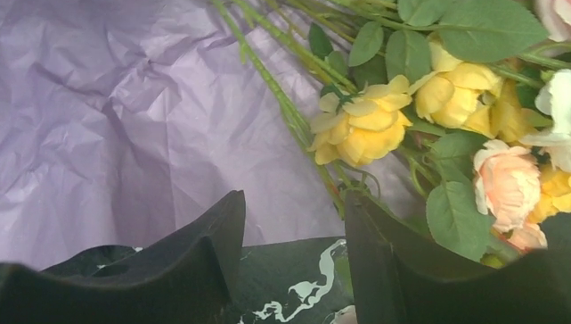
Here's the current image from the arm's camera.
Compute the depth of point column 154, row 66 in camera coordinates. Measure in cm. Approximately 29.6 centimetres.
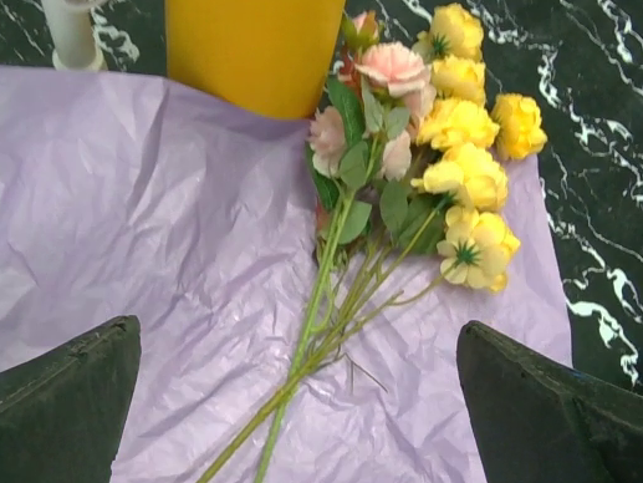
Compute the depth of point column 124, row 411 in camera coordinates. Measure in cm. Approximately 13.9 centimetres.
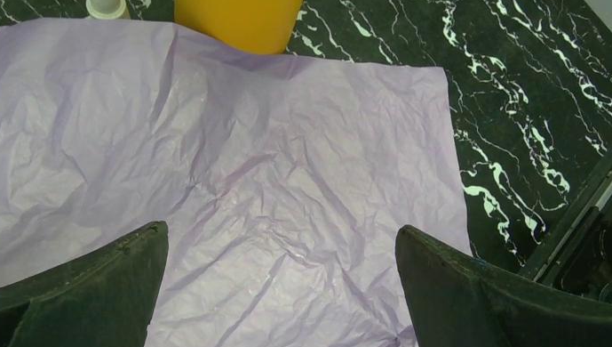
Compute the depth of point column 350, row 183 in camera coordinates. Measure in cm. Approximately 41.8 centimetres.
